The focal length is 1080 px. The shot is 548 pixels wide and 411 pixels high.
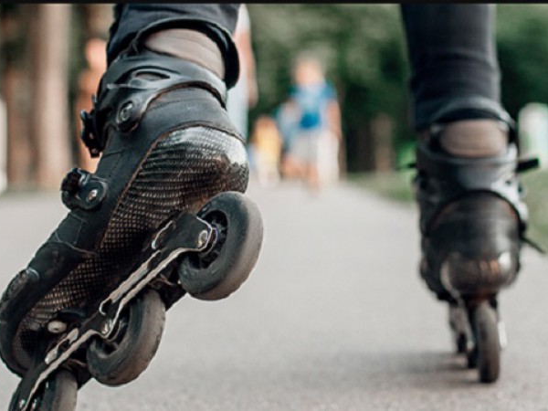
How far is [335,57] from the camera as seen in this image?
3310cm

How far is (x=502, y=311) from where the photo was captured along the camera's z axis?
396 centimetres

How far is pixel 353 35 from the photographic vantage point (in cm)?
3337

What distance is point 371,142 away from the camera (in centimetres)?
4085

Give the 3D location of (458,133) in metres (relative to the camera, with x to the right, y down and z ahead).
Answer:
(0.44, -0.17, 2.55)

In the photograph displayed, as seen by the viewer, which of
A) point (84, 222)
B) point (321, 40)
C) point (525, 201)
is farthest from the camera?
point (321, 40)

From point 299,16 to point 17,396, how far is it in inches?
1201

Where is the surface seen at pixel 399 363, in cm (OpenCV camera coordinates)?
(34, 43, 291)

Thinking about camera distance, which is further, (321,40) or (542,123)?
(321,40)

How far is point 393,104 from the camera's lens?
37807 millimetres

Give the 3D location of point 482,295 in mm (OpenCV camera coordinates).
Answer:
(481, 207, 2480)

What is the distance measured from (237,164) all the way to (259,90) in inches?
1253

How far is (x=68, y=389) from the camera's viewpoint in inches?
76.0

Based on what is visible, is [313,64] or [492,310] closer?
[492,310]

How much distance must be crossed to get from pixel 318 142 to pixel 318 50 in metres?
17.0

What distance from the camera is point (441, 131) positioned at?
2571 mm

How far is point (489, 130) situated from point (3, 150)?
19960mm

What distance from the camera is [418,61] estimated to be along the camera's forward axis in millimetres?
2752

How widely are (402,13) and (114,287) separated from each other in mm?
1254

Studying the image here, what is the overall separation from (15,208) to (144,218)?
33.4 feet

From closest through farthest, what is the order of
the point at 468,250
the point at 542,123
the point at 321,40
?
the point at 468,250, the point at 542,123, the point at 321,40

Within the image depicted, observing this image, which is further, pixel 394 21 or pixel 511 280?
pixel 394 21

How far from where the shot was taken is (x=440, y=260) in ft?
8.30
